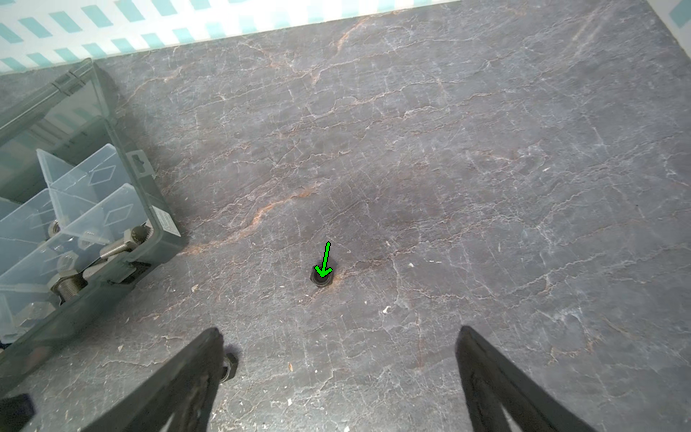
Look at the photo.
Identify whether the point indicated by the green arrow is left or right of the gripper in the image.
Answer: left
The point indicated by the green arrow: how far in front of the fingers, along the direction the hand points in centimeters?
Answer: 12.6
